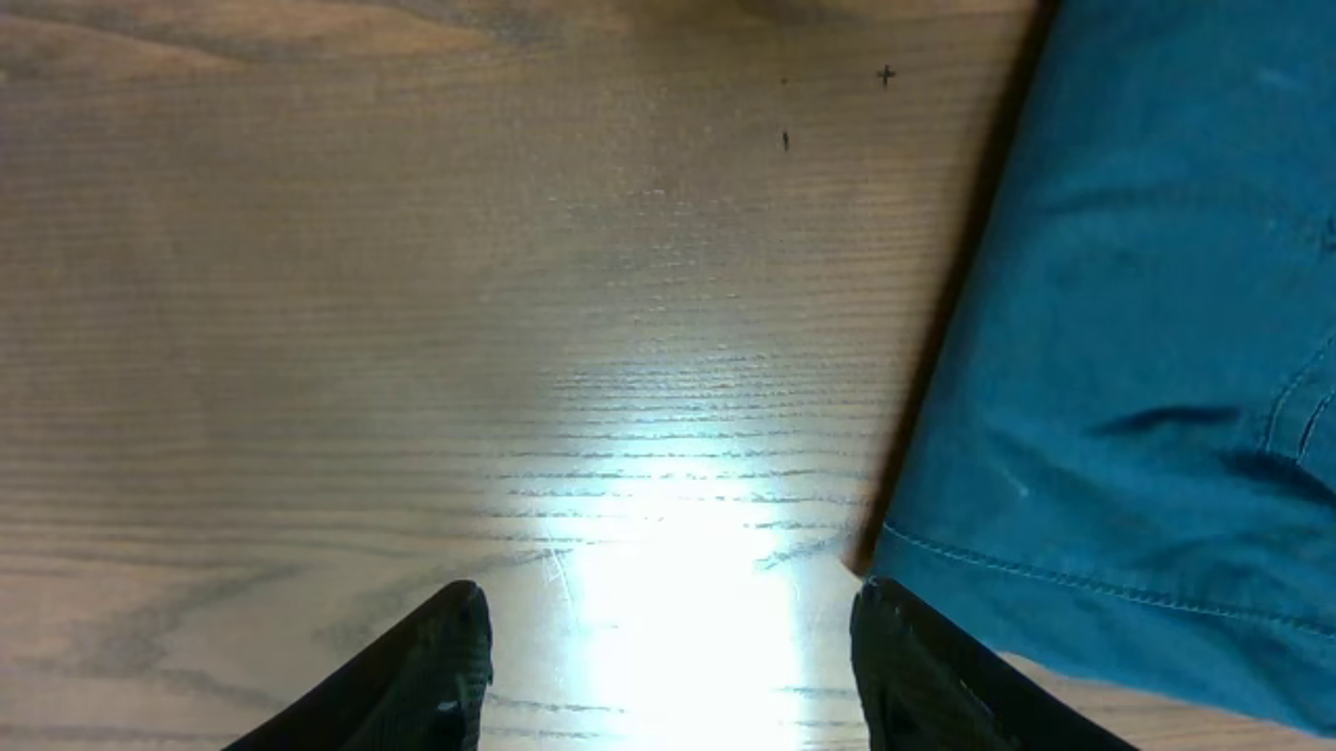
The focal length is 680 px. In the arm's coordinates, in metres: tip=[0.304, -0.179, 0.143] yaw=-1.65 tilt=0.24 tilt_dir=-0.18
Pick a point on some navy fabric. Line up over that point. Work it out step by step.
Navy fabric: pixel (1111, 530)
Going straight down, the gripper lands at: (661, 379)
Error right in the picture ≈ 0.166 m
Error up in the picture ≈ -0.053 m
Picture right, in the arm's axes = (cos(yaw), sin(yaw)) = (cos(-1.65), sin(-1.65)) = (-0.079, -0.997)
Picture up, in the arm's axes = (-sin(yaw), cos(yaw)) = (0.997, -0.079)
Move = error right * picture right + error up * picture up = 0.166 * (-0.079, -0.997) + (-0.053) * (0.997, -0.079) = (-0.066, -0.161) m
Target = tip + move = (0.304, -0.179) + (-0.066, -0.161) = (0.238, -0.340) m
Length of the move = sqrt((-0.066)^2 + (-0.161)^2) = 0.174 m
Lined up before the move (within 0.02 m)? 0.174 >= 0.02, so no
